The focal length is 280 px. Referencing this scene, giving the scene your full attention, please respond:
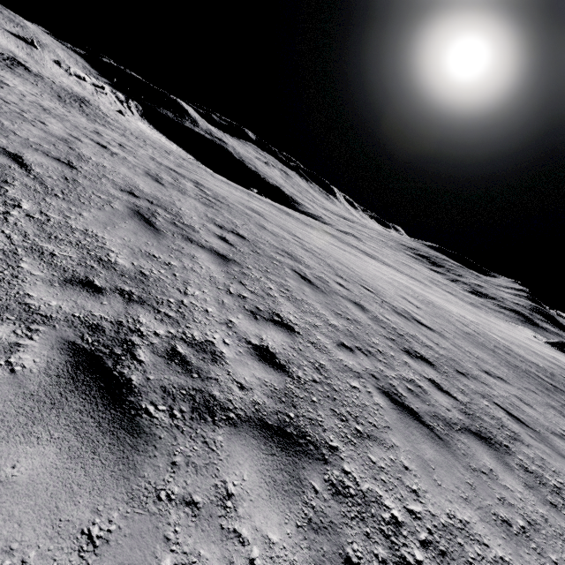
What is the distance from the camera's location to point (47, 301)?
275 centimetres

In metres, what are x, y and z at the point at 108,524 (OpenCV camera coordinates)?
(-1.00, 1.39, 1.62)

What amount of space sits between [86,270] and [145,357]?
5.03ft

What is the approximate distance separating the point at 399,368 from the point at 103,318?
16.8 feet

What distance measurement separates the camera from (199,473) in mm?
2100

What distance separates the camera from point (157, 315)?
3391 mm

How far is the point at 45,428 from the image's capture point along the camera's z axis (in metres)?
1.86

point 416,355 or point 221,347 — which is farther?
point 416,355

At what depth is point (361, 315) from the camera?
290 inches

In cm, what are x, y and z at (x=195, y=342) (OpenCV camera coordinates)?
(-102, 70, 332)

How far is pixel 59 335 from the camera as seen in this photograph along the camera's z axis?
2.51 m

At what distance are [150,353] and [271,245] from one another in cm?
647

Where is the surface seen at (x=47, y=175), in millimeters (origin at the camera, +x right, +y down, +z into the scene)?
(-4281, -1952, 5141)

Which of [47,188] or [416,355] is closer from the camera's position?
[47,188]

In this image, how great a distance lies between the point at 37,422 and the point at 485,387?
351 inches

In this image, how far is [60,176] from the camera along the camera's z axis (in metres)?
5.39

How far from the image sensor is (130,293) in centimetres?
349

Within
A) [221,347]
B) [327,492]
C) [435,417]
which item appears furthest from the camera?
[435,417]

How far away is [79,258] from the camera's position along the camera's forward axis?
3580 millimetres

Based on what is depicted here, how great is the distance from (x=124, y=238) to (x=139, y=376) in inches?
114

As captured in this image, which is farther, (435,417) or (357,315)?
(357,315)

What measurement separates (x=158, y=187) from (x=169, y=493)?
799 centimetres

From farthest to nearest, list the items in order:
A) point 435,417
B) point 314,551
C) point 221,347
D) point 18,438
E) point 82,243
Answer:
point 435,417 → point 82,243 → point 221,347 → point 314,551 → point 18,438
